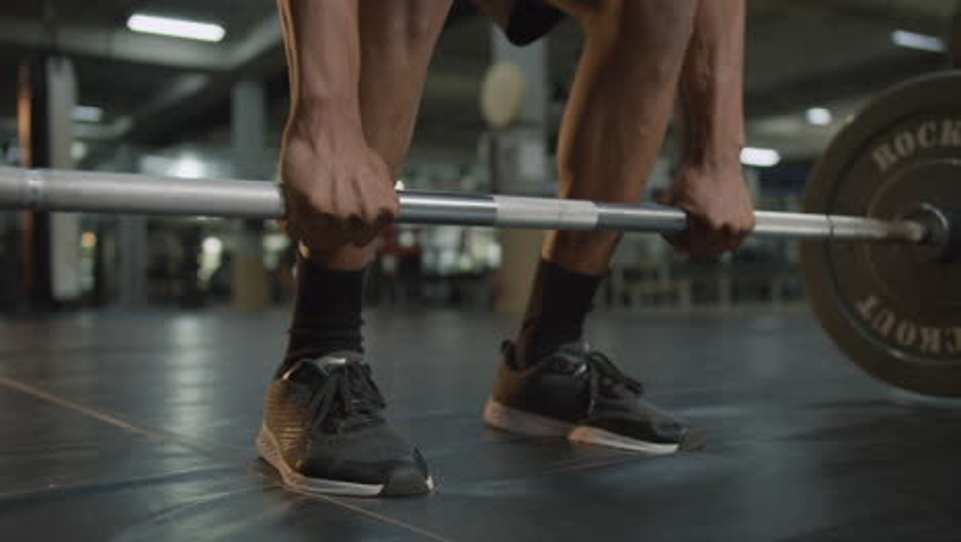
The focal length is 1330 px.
| the black athletic sneaker @ (582,403) width, estimated | 12 centimetres. |
| required jaw opening for the black crew sock @ (325,313) | 8 centimetres. |
| depth reading for the black crew sock @ (325,313) | 157 centimetres. |
